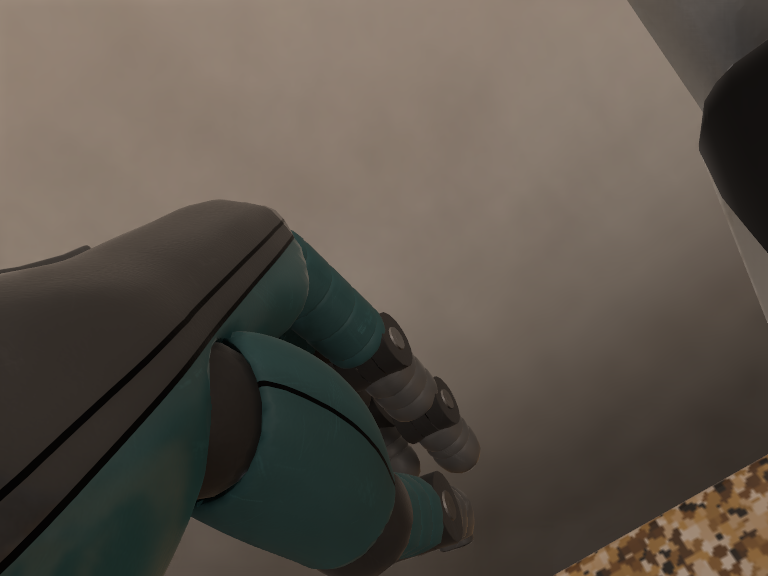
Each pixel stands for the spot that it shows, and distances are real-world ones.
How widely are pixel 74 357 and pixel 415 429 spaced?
121 millimetres

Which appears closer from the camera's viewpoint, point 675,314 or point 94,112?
point 94,112

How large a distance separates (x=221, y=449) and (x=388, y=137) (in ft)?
1.123

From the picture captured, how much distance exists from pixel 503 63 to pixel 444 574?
2.110ft

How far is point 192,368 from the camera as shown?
0.080 m

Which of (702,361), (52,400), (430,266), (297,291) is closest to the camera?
(52,400)

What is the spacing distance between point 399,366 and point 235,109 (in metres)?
0.253

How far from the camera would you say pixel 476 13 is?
0.371 m

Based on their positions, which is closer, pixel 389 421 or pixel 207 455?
pixel 207 455

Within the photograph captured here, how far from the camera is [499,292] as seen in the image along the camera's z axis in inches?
20.41

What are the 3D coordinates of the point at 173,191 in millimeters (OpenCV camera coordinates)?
(-127, -58, 394)

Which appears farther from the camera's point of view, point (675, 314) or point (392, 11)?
point (675, 314)

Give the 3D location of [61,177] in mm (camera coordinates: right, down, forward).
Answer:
(-183, -63, 371)

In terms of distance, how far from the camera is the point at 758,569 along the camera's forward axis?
0.229 meters

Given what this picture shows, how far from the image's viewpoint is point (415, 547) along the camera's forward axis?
0.132 m

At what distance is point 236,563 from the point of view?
67.5 centimetres

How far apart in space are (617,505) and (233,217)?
808 millimetres

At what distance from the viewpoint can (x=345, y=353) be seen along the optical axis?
15.8 centimetres

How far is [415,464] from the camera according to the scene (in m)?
0.193

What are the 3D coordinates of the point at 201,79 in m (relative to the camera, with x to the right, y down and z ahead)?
(-0.100, -0.114, 0.356)

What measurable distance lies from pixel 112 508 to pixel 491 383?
0.546 m

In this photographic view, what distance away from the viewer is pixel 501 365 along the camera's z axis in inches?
22.73

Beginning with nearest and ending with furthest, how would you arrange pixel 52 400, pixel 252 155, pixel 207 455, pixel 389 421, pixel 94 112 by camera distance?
pixel 52 400 → pixel 207 455 → pixel 389 421 → pixel 94 112 → pixel 252 155
